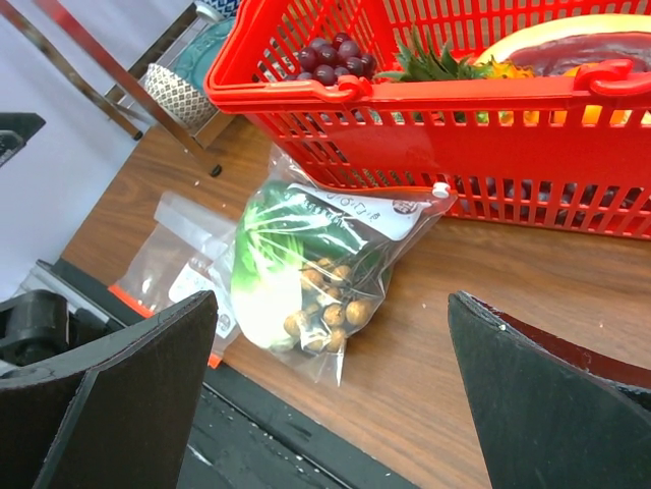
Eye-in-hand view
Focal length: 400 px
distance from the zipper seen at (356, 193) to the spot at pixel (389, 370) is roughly 0.188 metres
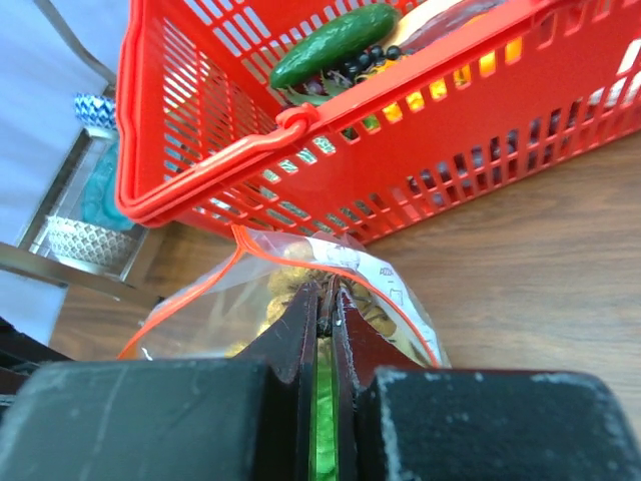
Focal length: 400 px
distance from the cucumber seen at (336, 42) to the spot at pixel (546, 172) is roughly 0.271 metres
